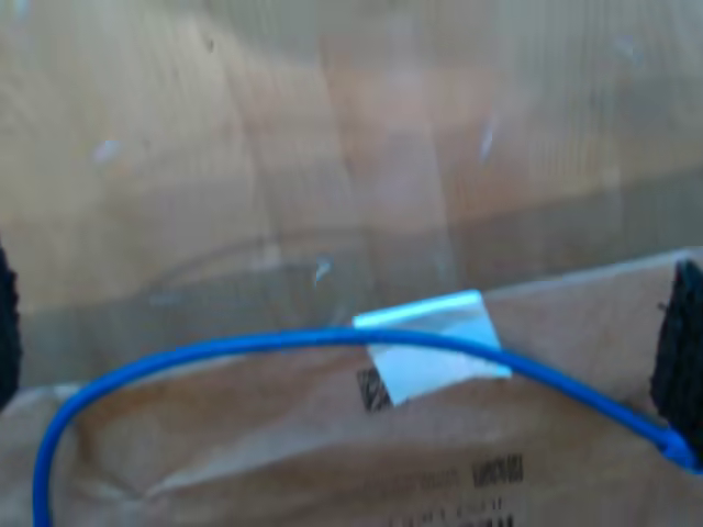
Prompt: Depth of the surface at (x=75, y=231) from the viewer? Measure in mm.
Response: 332 mm.

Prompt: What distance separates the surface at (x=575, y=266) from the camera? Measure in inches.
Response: 13.9 in.

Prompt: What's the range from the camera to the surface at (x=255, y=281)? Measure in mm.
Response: 346 mm.

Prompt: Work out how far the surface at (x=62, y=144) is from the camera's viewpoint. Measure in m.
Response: 0.314 m.

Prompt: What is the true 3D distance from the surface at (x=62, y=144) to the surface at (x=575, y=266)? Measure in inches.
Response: 10.3 in.

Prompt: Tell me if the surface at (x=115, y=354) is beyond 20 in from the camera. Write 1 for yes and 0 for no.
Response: 0

